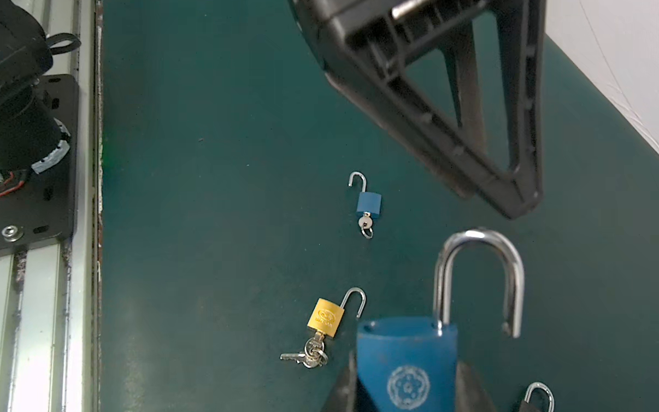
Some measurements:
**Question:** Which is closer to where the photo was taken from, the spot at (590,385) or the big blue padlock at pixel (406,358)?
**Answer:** The big blue padlock at pixel (406,358).

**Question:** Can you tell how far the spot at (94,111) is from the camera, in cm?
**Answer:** 46 cm.

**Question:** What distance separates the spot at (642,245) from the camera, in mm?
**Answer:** 396 mm.

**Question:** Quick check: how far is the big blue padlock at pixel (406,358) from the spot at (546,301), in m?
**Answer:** 0.35 m.

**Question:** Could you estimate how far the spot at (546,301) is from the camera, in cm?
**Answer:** 36 cm.

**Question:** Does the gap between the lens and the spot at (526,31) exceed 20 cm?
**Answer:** No.

